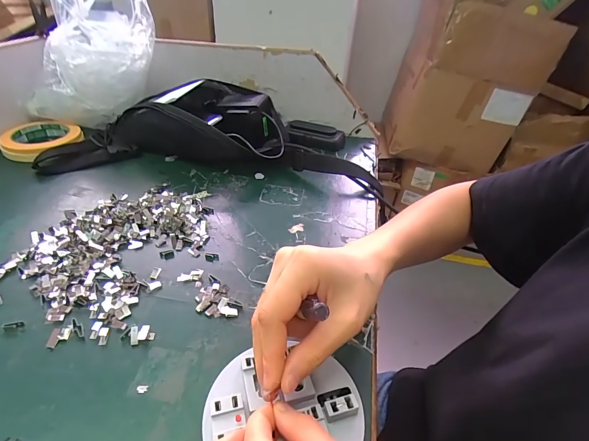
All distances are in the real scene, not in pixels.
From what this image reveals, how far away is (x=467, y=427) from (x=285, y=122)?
519mm

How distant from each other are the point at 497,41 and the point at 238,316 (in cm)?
136.6

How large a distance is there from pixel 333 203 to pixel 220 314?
0.717ft

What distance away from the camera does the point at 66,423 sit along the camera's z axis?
0.732 ft

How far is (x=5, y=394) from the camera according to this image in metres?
0.24

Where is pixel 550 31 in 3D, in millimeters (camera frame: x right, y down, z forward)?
(880, -651, 1154)

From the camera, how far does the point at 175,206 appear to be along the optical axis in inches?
15.83

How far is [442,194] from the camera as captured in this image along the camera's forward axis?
368 millimetres

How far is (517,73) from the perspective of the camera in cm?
121.1

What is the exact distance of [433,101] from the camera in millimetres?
1267

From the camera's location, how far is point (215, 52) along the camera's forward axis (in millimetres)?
569

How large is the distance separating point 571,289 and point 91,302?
0.37 meters

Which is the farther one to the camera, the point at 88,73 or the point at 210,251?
the point at 88,73

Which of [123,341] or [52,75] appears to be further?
[52,75]

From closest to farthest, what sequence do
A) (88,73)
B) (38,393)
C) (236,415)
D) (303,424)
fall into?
(303,424)
(236,415)
(38,393)
(88,73)

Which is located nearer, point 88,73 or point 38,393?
point 38,393

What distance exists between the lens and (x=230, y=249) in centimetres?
36.2

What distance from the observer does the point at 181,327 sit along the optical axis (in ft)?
0.93

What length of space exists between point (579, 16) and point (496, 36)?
0.25 m

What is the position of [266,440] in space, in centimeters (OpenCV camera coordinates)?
(-1.4, 11.2, 17.1)

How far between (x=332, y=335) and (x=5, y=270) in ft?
1.07

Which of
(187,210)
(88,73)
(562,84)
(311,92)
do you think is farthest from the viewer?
(562,84)

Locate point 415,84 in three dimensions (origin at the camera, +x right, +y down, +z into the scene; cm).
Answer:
(47.3, -53.2, 130.7)
